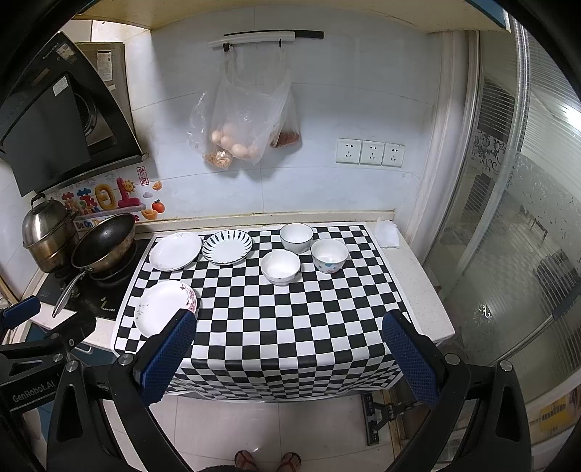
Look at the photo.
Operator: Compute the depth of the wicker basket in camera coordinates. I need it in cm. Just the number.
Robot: Wicker basket not visible
Operator: Check whether the distance from the camera to the floral plate is below 24 cm. True or false?
Robot: False
Operator: Locate any bowls with one point.
Robot: (280, 267)
